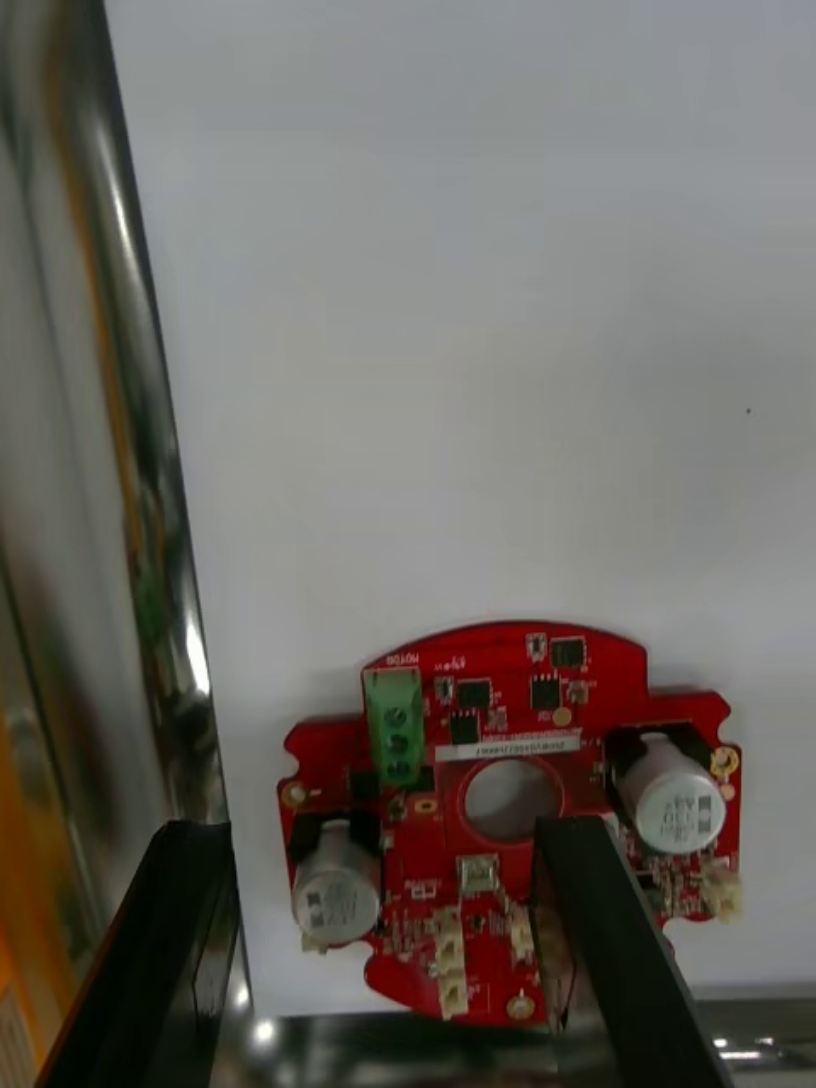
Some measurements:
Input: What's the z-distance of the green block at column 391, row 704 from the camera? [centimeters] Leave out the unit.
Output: 11.6
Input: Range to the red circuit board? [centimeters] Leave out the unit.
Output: 13.3
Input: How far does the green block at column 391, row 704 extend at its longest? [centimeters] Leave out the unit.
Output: 2.0
